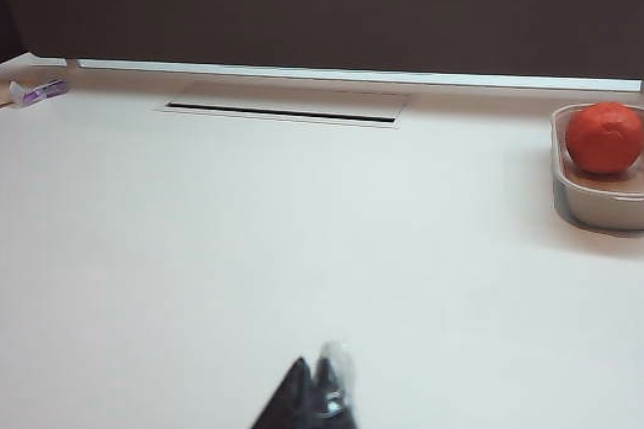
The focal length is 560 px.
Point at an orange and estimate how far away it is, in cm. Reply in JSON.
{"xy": [603, 138], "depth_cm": 54.9}
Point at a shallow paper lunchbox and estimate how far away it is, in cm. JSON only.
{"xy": [631, 200], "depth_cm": 47.5}
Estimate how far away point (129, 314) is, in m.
0.467
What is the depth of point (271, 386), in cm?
39.2
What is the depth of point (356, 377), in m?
0.392
